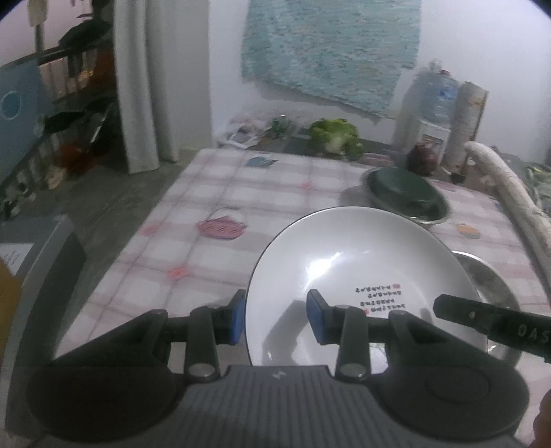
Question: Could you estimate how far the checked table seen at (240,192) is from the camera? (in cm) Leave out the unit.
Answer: 45

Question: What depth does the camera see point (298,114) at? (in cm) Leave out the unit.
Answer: 200

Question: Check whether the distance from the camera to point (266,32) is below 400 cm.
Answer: Yes.

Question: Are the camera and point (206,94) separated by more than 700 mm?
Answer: Yes.

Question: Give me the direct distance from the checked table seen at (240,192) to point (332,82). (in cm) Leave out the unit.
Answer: 181

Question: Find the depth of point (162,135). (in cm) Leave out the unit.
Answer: 146

